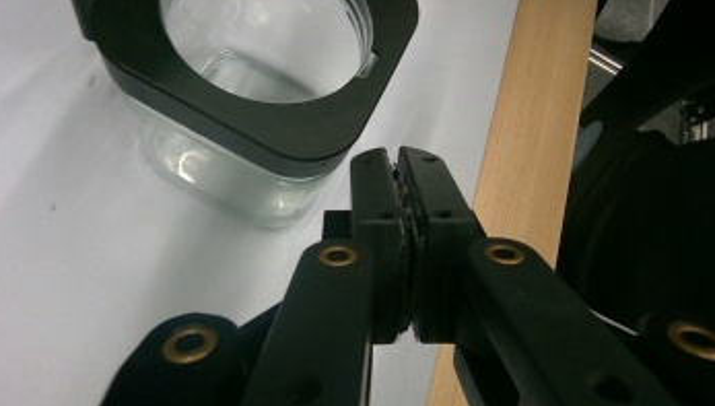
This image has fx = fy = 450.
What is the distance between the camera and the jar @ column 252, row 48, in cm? about 21cm
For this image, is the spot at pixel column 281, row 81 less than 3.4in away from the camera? no
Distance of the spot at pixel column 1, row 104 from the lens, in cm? about 17cm
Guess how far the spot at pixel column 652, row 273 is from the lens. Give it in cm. about 24cm
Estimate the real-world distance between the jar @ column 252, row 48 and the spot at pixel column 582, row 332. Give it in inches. about 8in
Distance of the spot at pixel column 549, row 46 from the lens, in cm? about 28cm
